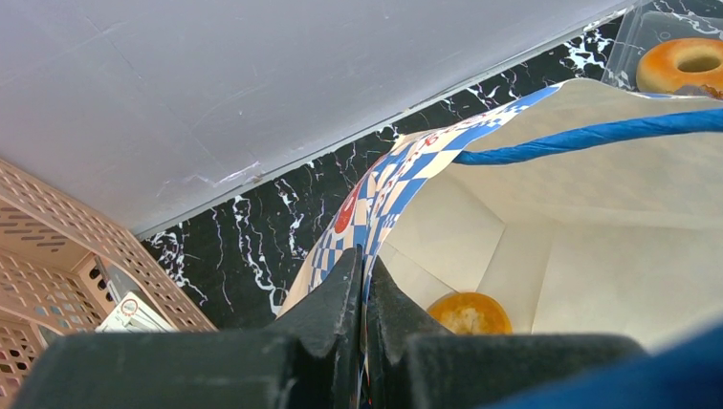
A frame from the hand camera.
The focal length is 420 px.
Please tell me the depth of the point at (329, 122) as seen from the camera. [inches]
Estimated at 21.0 inches.
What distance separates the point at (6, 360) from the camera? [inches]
Close to 17.3 inches.
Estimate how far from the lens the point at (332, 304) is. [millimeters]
Somewhere near 94 millimeters.
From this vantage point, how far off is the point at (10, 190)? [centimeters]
I'd estimate 36.7 centimeters.
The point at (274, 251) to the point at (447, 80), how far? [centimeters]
About 30.8 centimeters.
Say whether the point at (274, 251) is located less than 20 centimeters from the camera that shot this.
nope
